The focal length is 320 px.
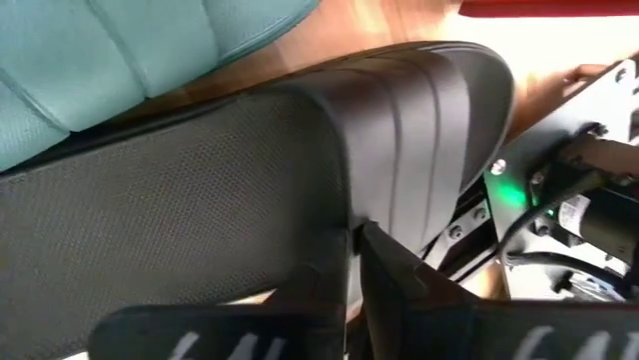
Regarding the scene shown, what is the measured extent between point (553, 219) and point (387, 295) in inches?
7.68

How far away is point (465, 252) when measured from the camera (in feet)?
0.707

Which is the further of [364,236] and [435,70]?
[435,70]

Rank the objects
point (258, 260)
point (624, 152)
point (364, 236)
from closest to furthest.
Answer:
point (364, 236), point (258, 260), point (624, 152)

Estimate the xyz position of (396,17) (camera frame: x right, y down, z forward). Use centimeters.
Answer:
(3.6, -8.2, 16.2)

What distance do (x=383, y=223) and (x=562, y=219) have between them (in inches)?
5.87

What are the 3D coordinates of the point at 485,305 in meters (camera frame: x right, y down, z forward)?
(0.018, 0.014, 0.036)

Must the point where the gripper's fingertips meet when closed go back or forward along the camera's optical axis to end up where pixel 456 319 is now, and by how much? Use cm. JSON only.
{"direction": "back", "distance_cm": 6.8}

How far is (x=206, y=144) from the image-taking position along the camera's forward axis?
4.20 inches

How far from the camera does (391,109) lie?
10.9 cm

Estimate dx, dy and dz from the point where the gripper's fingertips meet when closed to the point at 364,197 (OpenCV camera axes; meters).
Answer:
(0.003, -0.013, 0.002)

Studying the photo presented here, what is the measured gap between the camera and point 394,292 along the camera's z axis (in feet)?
0.212

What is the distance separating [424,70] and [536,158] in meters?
0.126

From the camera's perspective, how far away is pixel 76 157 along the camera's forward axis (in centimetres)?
10.1

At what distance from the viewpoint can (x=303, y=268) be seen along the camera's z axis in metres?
0.072

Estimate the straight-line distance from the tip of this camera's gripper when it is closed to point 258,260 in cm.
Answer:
3.8

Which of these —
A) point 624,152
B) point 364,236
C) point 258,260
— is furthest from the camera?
point 624,152

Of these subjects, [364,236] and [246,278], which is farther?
[246,278]

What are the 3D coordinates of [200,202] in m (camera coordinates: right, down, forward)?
(-0.043, 0.007, 0.111)

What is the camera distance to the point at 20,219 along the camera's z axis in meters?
0.103

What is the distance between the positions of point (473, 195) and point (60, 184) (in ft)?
0.658

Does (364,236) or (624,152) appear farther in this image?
(624,152)

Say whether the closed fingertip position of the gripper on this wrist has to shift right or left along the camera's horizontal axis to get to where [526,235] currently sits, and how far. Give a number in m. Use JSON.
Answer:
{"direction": "right", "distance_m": 0.123}

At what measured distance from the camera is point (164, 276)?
0.115 metres

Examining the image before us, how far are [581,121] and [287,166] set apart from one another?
19.6 centimetres

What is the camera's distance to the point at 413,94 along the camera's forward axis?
0.376 ft
